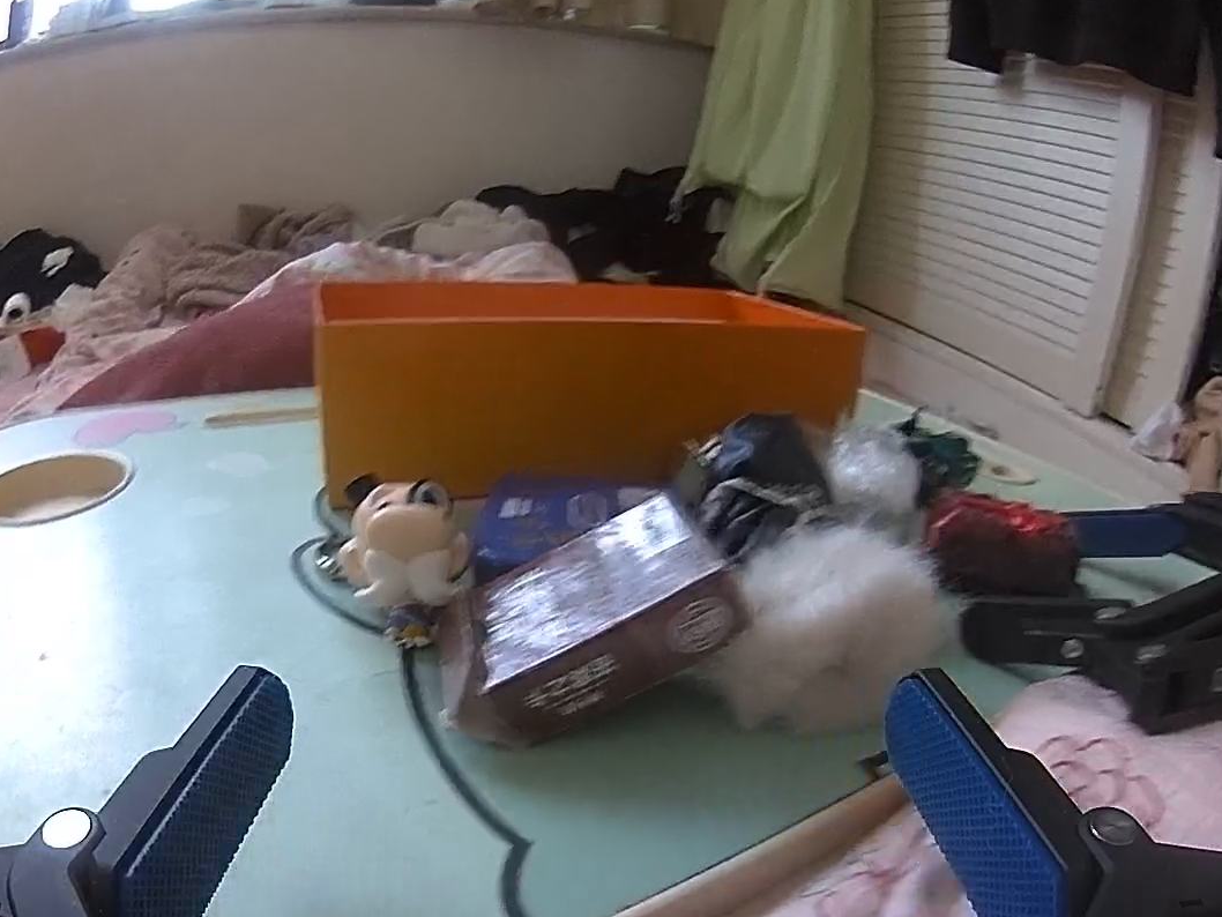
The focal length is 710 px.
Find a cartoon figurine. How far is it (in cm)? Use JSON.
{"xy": [404, 554], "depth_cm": 17.3}
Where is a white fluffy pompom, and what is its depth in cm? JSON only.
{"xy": [848, 612], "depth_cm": 13.8}
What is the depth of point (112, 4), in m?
1.00
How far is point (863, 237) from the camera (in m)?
1.14
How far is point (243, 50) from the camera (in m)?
1.13
